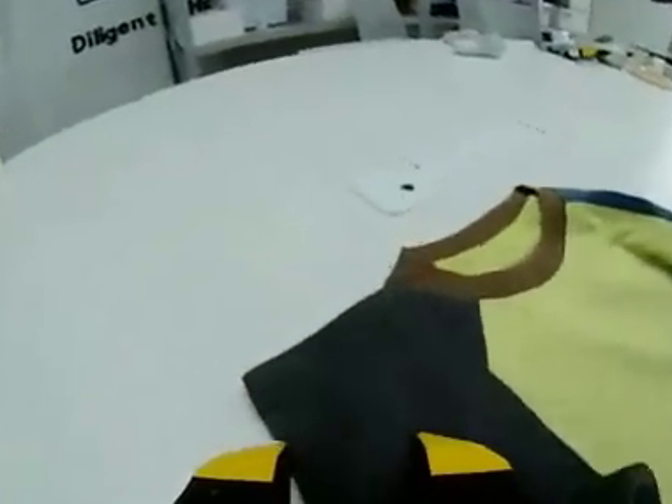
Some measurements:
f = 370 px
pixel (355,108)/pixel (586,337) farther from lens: Pixel (355,108).
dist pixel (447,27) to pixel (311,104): 233.6 cm.
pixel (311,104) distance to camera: 45.0 cm.
